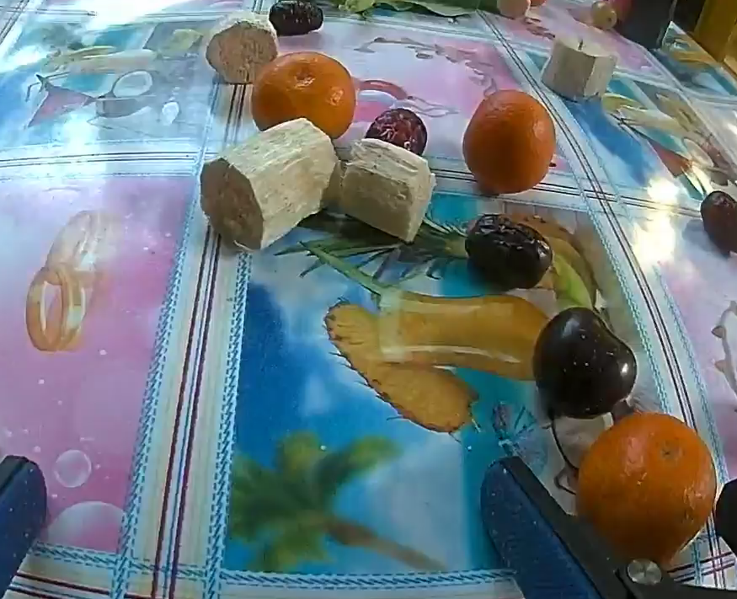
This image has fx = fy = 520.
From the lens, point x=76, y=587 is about 3.2 in away.
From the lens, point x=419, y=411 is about 4.8 in away.
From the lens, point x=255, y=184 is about 5.0 in away.
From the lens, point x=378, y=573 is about 3.8 in away.
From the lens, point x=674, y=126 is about 9.9 in away.
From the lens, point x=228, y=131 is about 6.9 in away.
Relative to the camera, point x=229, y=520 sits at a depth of 3.9 in.
